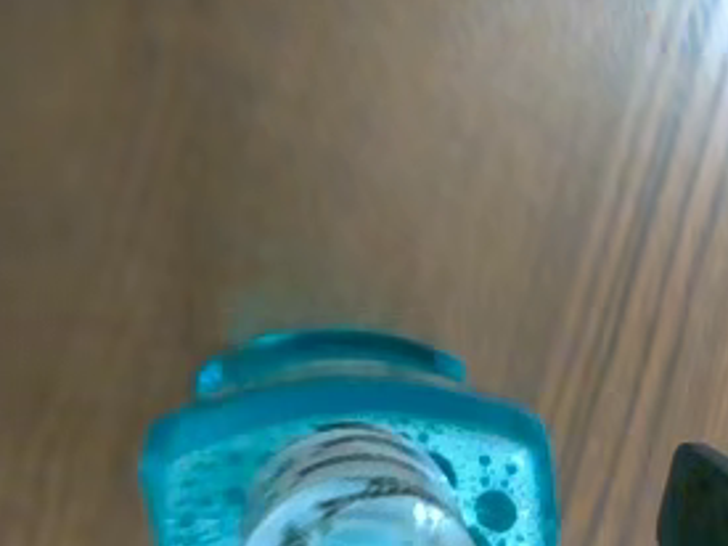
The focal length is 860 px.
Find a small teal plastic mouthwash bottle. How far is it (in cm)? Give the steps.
Position in the image: (332, 417)
Edge pixels: (146, 498), (554, 498)
Size in the image = 554 - 146 = 408 px
Physical size ≈ 7.0 cm
Distance = focal length · physical size / size in the image = 860 · 7.0 / 408 = 14.8 cm
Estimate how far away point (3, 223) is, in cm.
28.5
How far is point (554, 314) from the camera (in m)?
0.27
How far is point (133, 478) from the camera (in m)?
0.28
